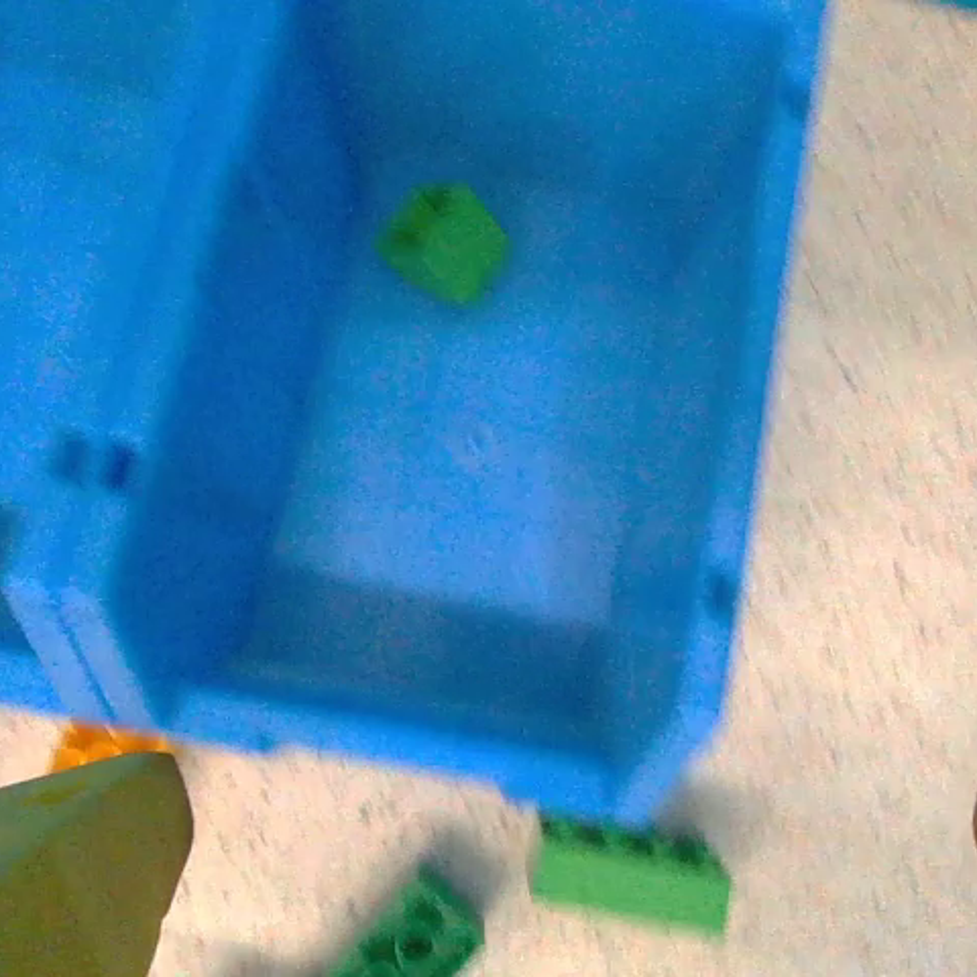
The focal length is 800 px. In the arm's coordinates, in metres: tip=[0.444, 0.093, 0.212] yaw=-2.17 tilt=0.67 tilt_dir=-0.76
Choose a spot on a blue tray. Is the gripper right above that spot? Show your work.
Blue tray: at (387, 524)
Where the gripper would land: (514, 703)
Gap right in the picture ~ -0.046 m
Gap up in the picture ~ 0.064 m
Picture right, in the arm's axes = (cos(yaw), sin(yaw)) = (cos(-2.17), sin(-2.17)) = (-0.564, -0.826)
Picture up, in the arm's axes = (-sin(yaw), cos(yaw)) = (0.826, -0.564)
Move = gap right * picture right + gap up * picture up = -0.046 * (-0.564, -0.826) + 0.064 * (0.826, -0.564) = (0.079, 0.002) m
Target = tip + move = (0.444, 0.093) + (0.079, 0.002) = (0.523, 0.095) m
Length of the move = sqrt(0.079**2 + 0.002**2) = 0.079 m
Lined up (within 0.02 m)? 0.079 >= 0.02, so no
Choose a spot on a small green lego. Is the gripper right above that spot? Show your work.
Small green lego: at (440, 243)
Where the gripper would land: (514, 703)
Gap right in the picture ~ -0.028 m
Gap up in the picture ~ 0.163 m
Picture right, in the arm's axes = (cos(yaw), sin(yaw)) = (cos(-2.17), sin(-2.17)) = (-0.564, -0.826)
Picture up, in the arm's axes = (-sin(yaw), cos(yaw)) = (0.826, -0.564)
Move = gap right * picture right + gap up * picture up = -0.028 * (-0.564, -0.826) + 0.163 * (0.826, -0.564) = (0.150, -0.069) m
Target = tip + move = (0.444, 0.093) + (0.150, -0.069) = (0.594, 0.024) m
Length of the move = sqrt(0.150**2 + (-0.069)**2) = 0.165 m
Lined up (within 0.02 m)? 0.165 >= 0.02, so no
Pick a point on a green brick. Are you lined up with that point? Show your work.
Green brick: at (650, 876)
Where the gripper would land: (514, 703)
Gap right in the picture ~ 0.042 m
Gap up in the picture ~ -0.053 m
Picture right, in the arm's axes = (cos(yaw), sin(yaw)) = (cos(-2.17), sin(-2.17)) = (-0.564, -0.826)
Picture up, in the arm's axes = (-sin(yaw), cos(yaw)) = (0.826, -0.564)
Move = gap right * picture right + gap up * picture up = 0.042 * (-0.564, -0.826) + (-0.053) * (0.826, -0.564) = (-0.067, -0.005) m
Target = tip + move = (0.444, 0.093) + (-0.067, -0.005) = (0.377, 0.088) m
Length of the move = sqrt((-0.067)**2 + (-0.005)**2) = 0.067 m
Lined up (within 0.02 m)? 0.067 >= 0.02, so no
